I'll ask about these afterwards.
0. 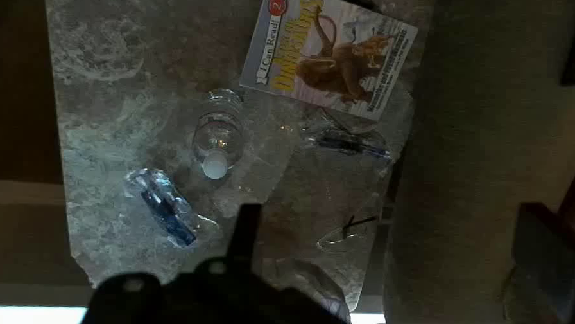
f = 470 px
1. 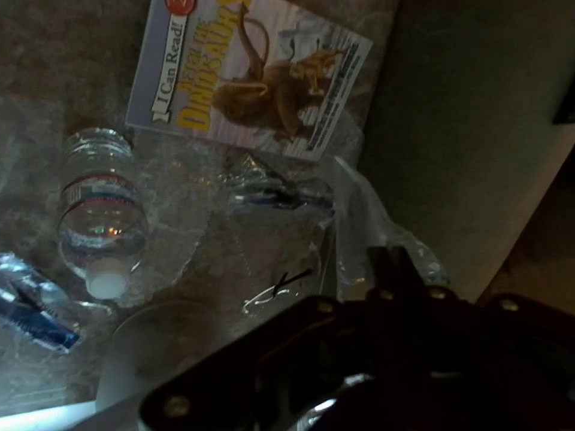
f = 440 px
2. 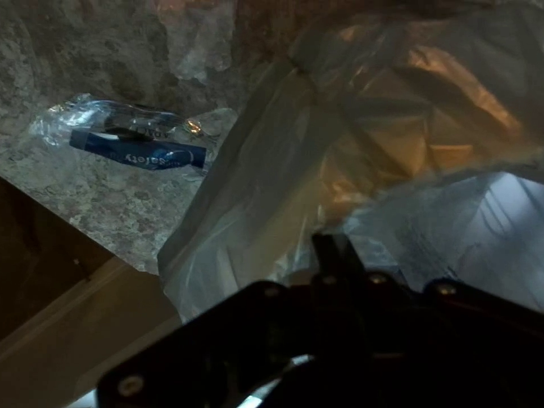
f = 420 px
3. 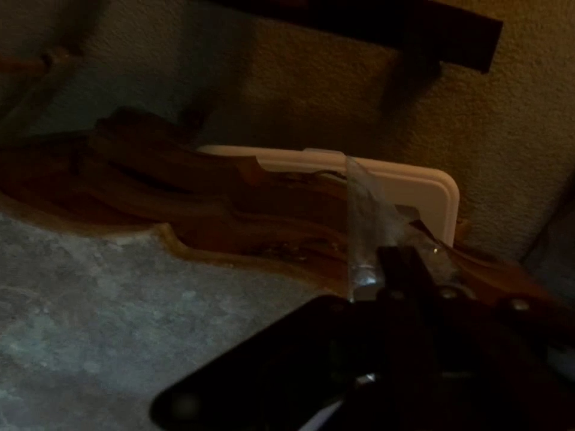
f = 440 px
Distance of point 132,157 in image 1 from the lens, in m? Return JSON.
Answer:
{"estimate_m": 0.453}
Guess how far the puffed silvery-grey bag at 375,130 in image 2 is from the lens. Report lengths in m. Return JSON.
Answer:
{"estimate_m": 0.169}
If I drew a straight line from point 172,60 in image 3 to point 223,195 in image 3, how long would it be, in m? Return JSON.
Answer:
{"estimate_m": 0.513}
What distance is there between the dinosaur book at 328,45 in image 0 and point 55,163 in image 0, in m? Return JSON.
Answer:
{"estimate_m": 1.012}
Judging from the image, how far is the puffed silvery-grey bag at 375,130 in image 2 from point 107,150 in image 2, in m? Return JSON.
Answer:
{"estimate_m": 0.272}
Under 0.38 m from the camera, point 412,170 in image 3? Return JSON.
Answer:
{"estimate": false}
